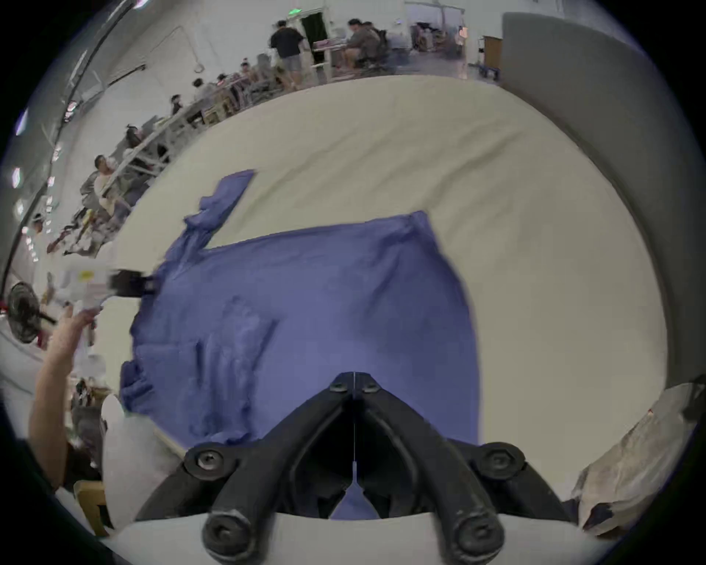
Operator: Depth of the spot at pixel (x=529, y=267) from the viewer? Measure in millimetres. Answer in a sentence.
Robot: Along the camera's viewing axis, the spot at pixel (x=529, y=267) is 196 mm out.
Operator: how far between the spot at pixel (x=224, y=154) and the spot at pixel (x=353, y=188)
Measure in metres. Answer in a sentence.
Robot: The Euclidean distance from the spot at pixel (x=224, y=154) to the spot at pixel (x=353, y=188) measures 0.561 m.
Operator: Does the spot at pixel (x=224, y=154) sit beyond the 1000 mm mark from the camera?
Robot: No.
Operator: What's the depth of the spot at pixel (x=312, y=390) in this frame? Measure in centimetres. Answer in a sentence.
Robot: From the viewpoint of this photo, the spot at pixel (x=312, y=390) is 18.5 cm away.
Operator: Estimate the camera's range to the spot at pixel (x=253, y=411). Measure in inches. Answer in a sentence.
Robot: Seen from the camera, the spot at pixel (x=253, y=411) lies at a depth of 7.2 in.
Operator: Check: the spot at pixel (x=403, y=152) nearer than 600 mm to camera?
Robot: Yes.
